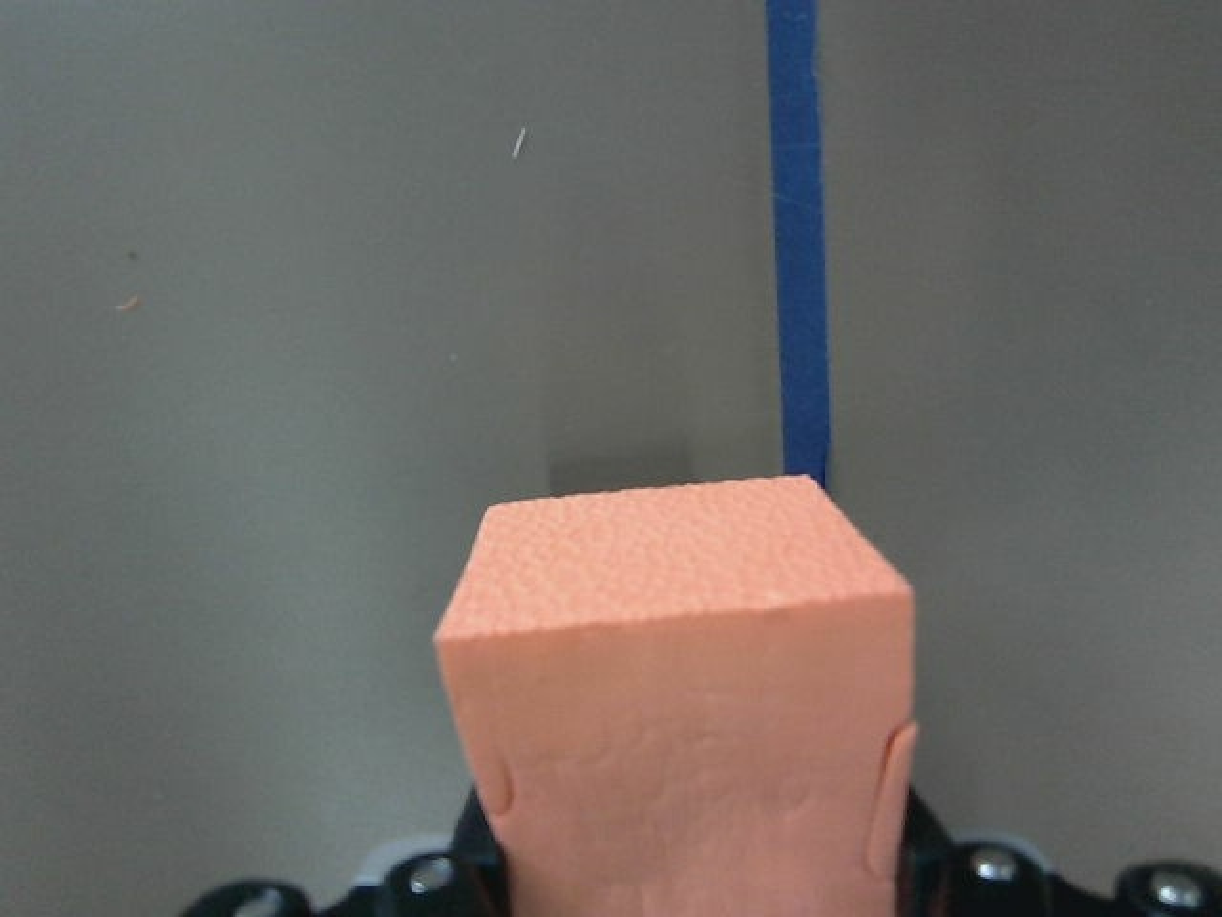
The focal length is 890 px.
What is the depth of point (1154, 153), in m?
0.176
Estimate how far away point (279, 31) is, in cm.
17.8
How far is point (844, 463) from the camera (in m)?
0.186
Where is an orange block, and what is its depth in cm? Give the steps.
Position in the image: (676, 663)
Edge pixels: (449, 697), (909, 697)
Apparent size = 909 − 449 = 460 px
True size ≈ 6.1 cm
Distance from the camera = focal length × true size ÷ apparent size = 890 × 6.1 ÷ 460 = 11.8 cm
